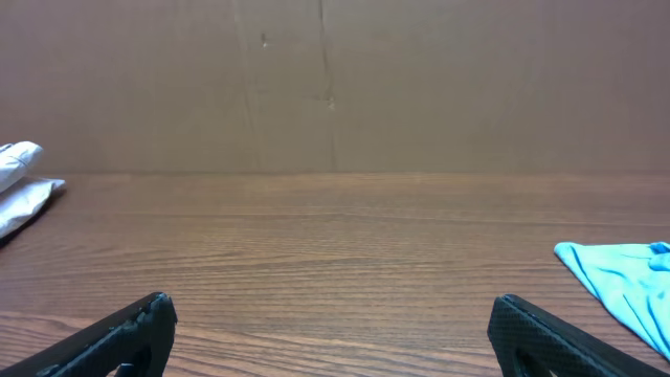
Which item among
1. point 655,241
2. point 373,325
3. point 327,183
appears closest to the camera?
point 373,325

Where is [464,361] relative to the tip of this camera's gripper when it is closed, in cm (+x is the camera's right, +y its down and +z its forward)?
(10.8, 10.8, 18.1)

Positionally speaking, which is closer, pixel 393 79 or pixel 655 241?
pixel 655 241

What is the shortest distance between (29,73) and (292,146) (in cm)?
53.6

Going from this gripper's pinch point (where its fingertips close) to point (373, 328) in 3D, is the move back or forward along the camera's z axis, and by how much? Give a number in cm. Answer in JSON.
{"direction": "forward", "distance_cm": 21.8}

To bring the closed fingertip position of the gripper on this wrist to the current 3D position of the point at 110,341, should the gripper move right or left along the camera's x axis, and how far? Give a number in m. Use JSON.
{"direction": "left", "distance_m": 0.045}

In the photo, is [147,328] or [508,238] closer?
[147,328]

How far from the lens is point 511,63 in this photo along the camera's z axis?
1.694 feet

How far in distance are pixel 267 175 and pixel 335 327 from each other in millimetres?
398

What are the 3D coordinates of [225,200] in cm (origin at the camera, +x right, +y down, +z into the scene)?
(-18.0, 2.3, 57.4)

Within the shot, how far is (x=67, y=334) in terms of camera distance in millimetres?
333

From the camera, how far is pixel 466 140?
22.84 inches

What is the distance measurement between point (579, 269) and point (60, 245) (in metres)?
0.664

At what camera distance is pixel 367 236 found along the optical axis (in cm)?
44.8

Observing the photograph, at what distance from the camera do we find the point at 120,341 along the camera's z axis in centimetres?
7.2

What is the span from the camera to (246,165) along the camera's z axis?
0.671 meters

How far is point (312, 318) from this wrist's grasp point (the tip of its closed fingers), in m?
0.253

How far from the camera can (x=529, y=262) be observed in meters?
0.377

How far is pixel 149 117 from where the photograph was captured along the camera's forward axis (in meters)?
0.657

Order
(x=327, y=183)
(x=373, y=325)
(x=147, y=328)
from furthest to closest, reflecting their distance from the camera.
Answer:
(x=327, y=183) > (x=373, y=325) > (x=147, y=328)

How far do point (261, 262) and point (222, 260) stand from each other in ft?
0.167

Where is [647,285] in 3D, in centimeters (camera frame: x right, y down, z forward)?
(29.9, 9.3, 31.9)

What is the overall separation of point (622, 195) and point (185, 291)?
1.997 feet

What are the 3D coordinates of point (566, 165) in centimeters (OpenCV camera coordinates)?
(39.9, -3.6, 57.2)

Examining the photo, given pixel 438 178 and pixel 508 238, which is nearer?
pixel 508 238

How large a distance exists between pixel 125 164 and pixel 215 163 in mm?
210

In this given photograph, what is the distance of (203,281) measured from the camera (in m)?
0.391
